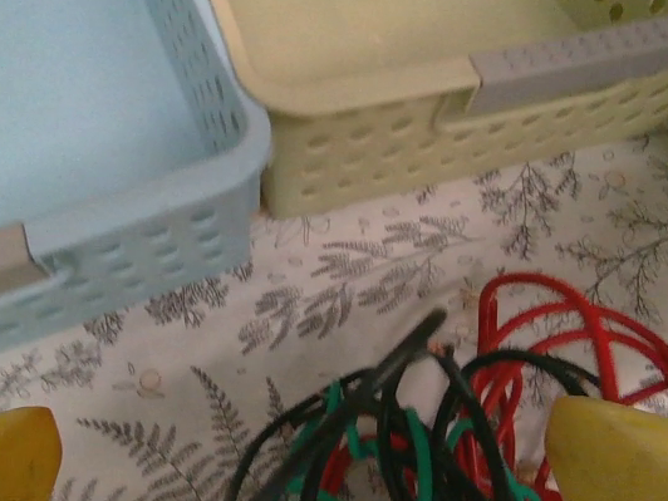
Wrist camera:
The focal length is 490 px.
(1) Would a gripper starting at the right edge of the image have less or more risk of hitting the grey handle strip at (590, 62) than one at the left edge?
Solution: more
(2) Of the two sideways gaps around the grey handle strip, is the gap to the left border the smaller one?
Solution: no
